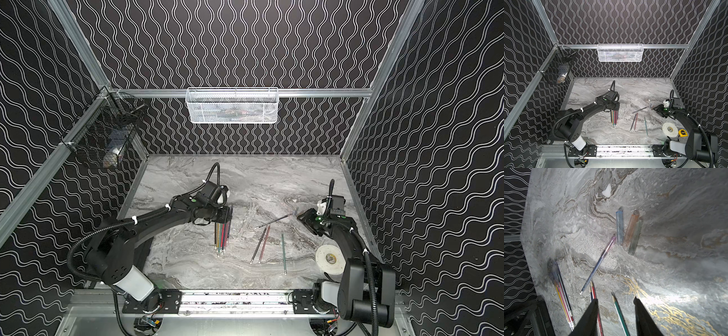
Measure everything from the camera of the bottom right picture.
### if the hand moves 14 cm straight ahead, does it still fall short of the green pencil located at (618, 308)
No

